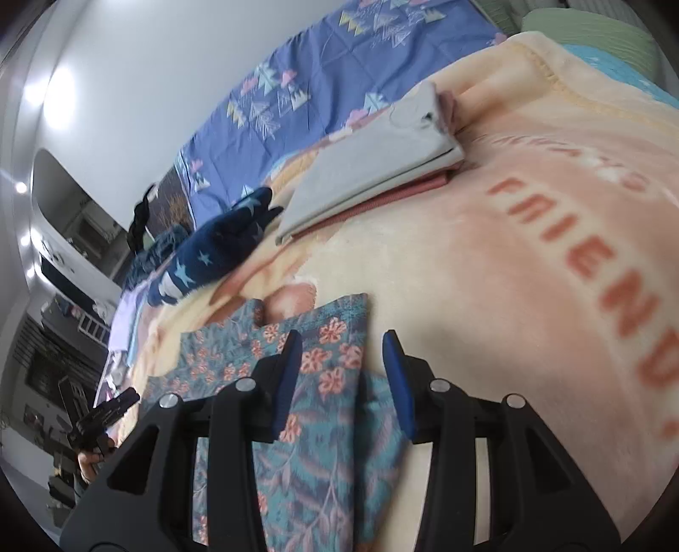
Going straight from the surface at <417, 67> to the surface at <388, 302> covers 87.5 cm.
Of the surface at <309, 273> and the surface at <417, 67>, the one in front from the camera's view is the surface at <309, 273>.
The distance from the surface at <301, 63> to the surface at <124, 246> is 385.4 cm.
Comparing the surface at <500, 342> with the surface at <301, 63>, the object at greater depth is the surface at <301, 63>.
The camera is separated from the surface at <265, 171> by 95.0 cm.
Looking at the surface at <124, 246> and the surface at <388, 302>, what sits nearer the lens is the surface at <388, 302>.
